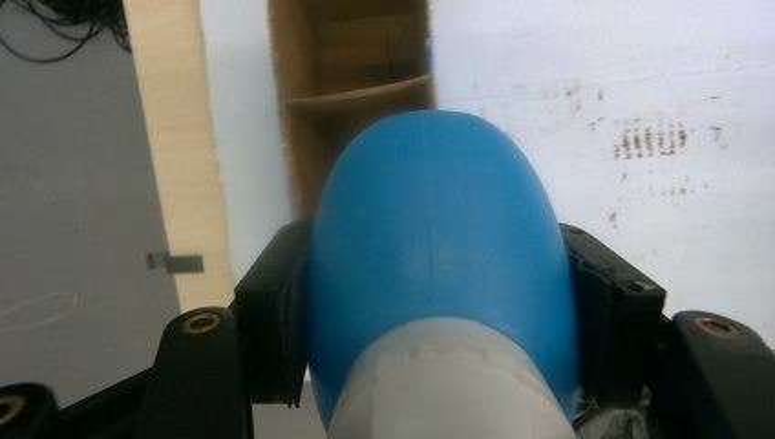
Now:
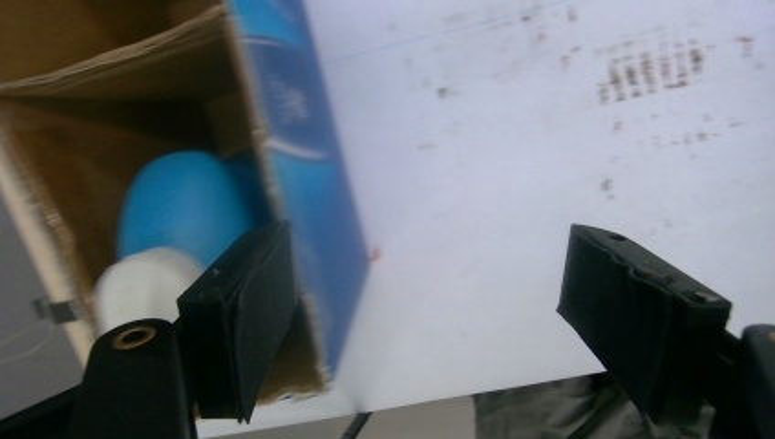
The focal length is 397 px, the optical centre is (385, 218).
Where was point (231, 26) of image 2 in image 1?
[434, 86]
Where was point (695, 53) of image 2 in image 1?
[682, 133]
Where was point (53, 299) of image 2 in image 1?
[174, 252]
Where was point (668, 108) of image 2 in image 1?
[660, 168]
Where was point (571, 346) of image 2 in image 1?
hidden
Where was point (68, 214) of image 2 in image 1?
[300, 179]
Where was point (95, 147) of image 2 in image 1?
[305, 141]
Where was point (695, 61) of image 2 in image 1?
[681, 138]
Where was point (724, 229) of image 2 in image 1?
[694, 261]
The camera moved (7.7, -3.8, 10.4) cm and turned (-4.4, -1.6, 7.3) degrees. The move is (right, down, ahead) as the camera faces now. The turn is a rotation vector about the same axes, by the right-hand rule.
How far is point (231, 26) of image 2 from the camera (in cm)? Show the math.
In image 1: (434, 86)
Lens distortion: small
With the camera's turn undone = (434, 86) rotated by (4.4, 1.6, -7.3) degrees = (427, 45)
Shift in x = 427 − 231 = 196 px
Pixels from centre = 427 − 385 = 42 px
Depth = (focal length × move right − pixels from centre × move ahead) / shift = (397 × 7.7 − 42 × 10.4) / 196 = (3056.9 − 436.8) / 196 = 2620.1 / 196 = 13.4 cm
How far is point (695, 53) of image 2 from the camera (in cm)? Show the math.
In image 1: (682, 133)
Lens distortion: small
With the camera's turn undone = (682, 133) rotated by (4.4, 1.6, -7.3) degrees = (691, 58)
Shift in y = 58 − 53 = 5 px, too small to triangulate
Estimated depth ≈ 27.9 cm
